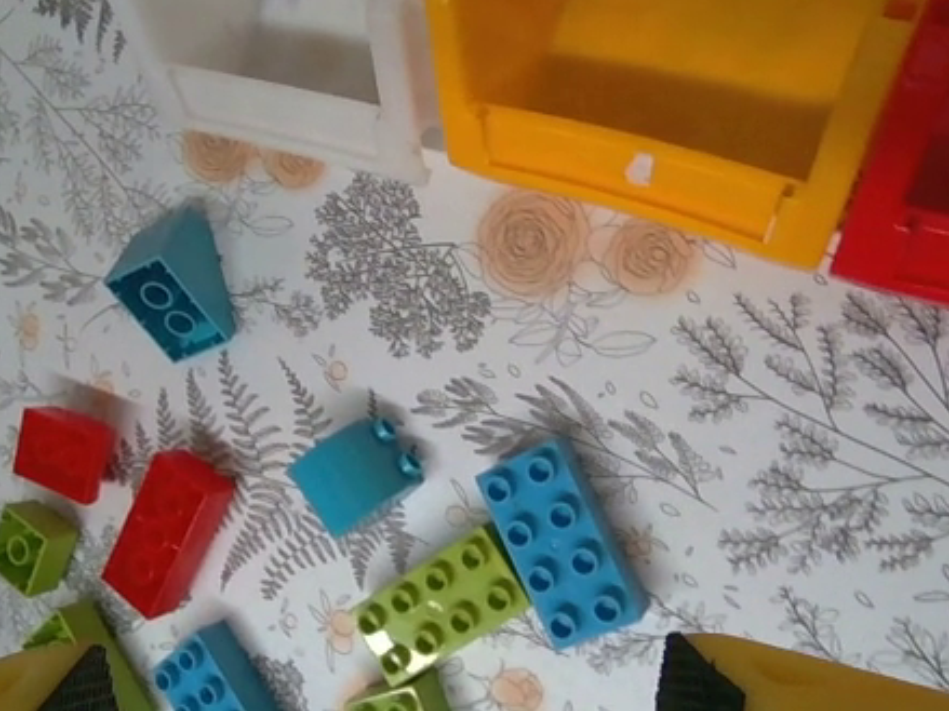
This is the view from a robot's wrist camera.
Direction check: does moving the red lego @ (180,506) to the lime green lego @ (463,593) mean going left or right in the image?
Right

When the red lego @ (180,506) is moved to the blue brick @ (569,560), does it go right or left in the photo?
Right

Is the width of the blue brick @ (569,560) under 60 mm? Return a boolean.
True

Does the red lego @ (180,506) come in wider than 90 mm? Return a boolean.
False

